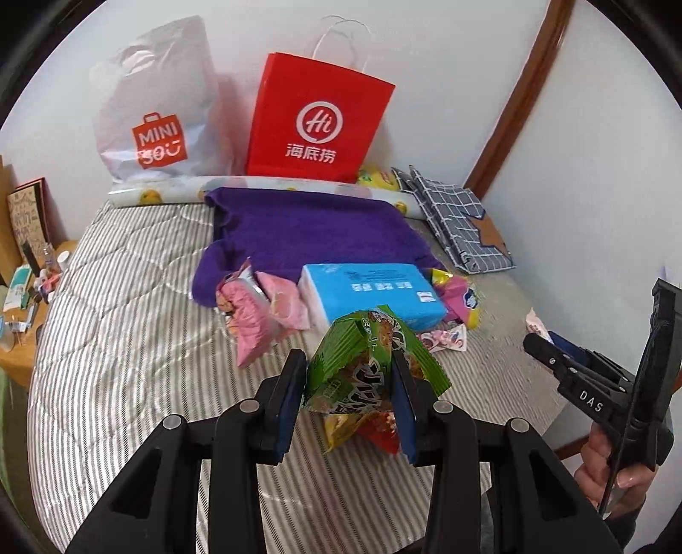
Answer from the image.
Query: distance from the surface at 253,199 to the surface at 277,477? In cm, please.
Result: 39.3
Query: Find the depth of the surface at 384,437. In cm, please.
Result: 20.4
Query: camera to the surface at 277,477 distance pls
In cm, please.
Result: 16.9
Query: Pick the nearer of the surface at 151,157 and the surface at 479,134.
Result: surface at 151,157
Query: Looking at this photo, what's the depth of the surface at 261,332? In cm, please.
Result: 22.0
Query: Of the surface at 332,480 and the surface at 253,199, which is a longer way from the camera?
Result: surface at 253,199
Query: Distance, the surface at 261,332 to the surface at 151,157? In cm, please.
Result: 36.0
